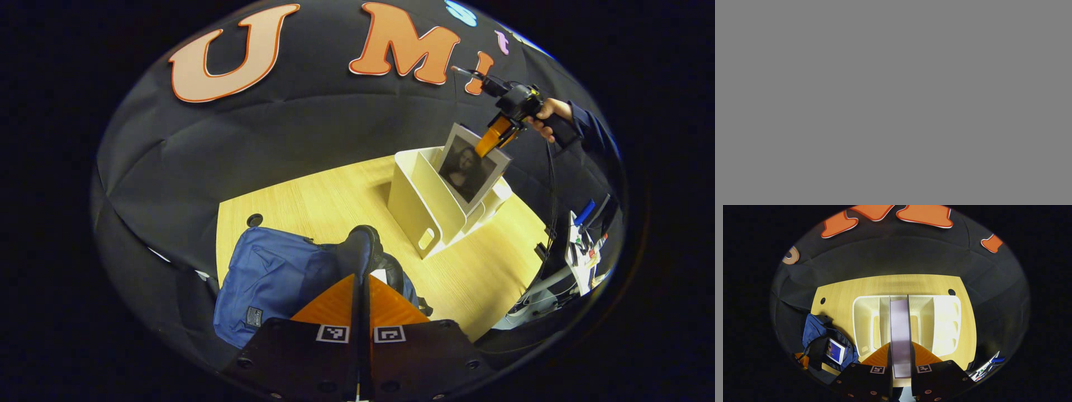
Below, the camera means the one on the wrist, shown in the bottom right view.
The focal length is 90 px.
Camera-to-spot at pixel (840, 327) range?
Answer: 393 mm
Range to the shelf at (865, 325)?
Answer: 323 mm
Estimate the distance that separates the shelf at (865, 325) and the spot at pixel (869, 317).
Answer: 67 mm
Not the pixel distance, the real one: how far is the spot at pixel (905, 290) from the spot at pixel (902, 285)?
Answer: 36 mm
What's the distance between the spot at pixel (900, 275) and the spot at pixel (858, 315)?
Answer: 345 mm
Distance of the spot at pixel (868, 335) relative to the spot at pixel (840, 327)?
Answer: 190 mm
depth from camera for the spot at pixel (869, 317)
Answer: 384 mm
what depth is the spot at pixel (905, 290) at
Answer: 453 mm
